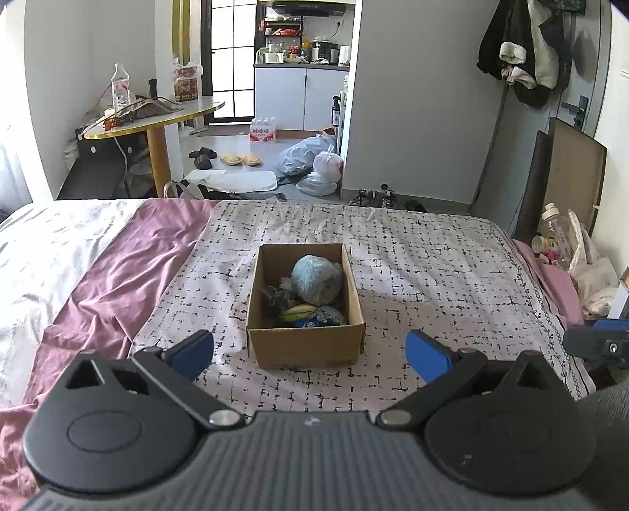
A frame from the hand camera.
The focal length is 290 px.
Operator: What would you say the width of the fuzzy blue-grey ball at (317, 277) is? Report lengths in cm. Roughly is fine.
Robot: About 9cm.
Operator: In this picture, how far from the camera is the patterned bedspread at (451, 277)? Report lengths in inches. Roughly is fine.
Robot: About 25in.
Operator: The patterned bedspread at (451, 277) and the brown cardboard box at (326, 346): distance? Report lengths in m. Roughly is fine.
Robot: About 0.40m.
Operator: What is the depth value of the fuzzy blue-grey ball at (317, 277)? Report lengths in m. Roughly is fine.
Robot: About 0.48m.
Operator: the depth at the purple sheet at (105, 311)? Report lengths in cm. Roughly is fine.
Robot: About 48cm.
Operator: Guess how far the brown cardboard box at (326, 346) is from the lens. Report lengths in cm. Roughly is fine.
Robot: About 40cm.
